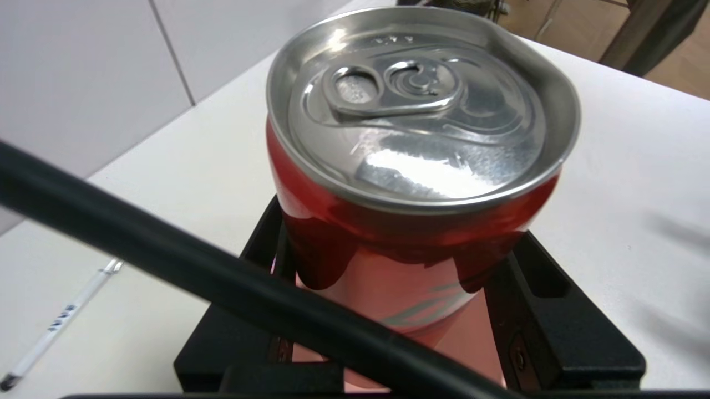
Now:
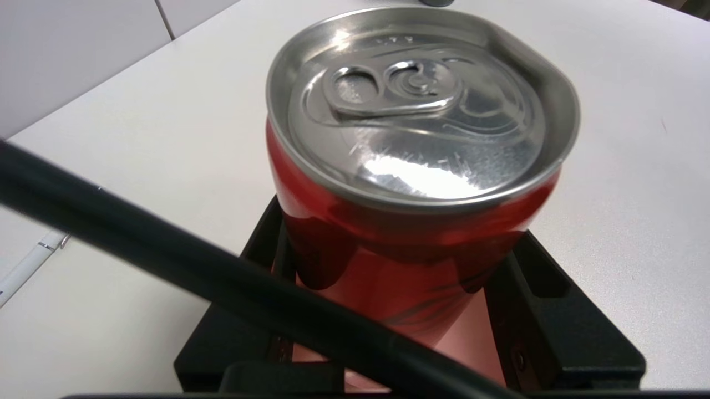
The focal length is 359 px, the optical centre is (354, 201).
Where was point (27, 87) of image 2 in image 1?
[86, 151]
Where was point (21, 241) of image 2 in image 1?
[84, 270]
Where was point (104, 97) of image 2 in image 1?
[141, 155]
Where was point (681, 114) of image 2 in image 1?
[605, 151]
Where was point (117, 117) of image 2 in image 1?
[152, 170]
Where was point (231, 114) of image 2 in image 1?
[242, 165]
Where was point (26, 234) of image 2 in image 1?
[87, 265]
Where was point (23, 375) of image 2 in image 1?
[92, 370]
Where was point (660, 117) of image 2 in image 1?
[589, 155]
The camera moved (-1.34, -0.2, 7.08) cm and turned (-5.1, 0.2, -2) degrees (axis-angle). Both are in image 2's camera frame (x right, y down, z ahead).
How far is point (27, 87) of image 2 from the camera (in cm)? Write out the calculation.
Same point in image 1: (86, 151)
Lens distortion: small
Without the rotation = (86, 151) rotated by (5.1, -0.2, 2) degrees = (82, 108)
Shift in x = 82 - 27 = 55 px
Pixels from centre = 82 - 354 = -272 px
Depth = (focal length * move right - pixels from centre * move ahead) / shift = (359 * (-1.34) - (-272) * 7.08) / 55 = (-481.06 - (-1925.76)) / 55 = 1444.7 / 55 = 26.3 cm
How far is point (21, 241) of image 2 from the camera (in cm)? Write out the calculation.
Same point in image 1: (84, 270)
Lens distortion: small
Without the rotation = (84, 270) rotated by (5.1, -0.2, 2) degrees = (84, 228)
Shift in x = 84 - 21 = 63 px
Pixels from centre = 84 - 354 = -270 px
Depth = (focal length * move right - pixels from centre * move ahead) / shift = (359 * (-1.34) - (-270) * 7.08) / 63 = (-481.06 - (-1911.6)) / 63 = 1430.54 / 63 = 22.7 cm
